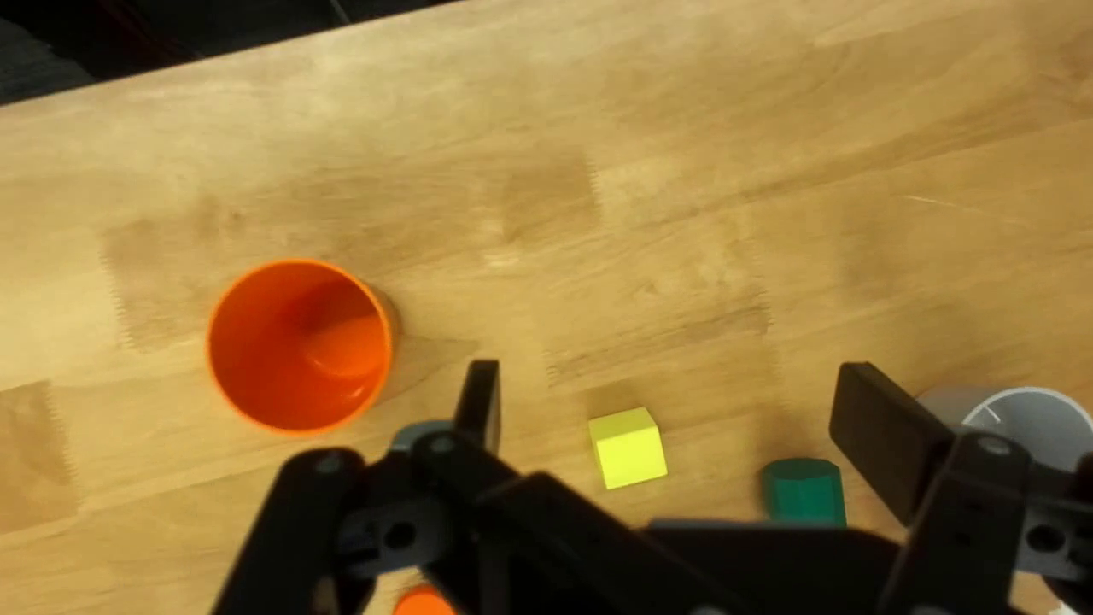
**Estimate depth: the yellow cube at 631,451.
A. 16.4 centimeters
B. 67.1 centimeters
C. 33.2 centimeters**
C

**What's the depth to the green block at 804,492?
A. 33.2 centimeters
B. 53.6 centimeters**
A

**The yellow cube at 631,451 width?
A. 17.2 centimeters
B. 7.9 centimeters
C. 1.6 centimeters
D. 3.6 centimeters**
D

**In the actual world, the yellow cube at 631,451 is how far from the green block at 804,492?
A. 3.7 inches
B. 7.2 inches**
A

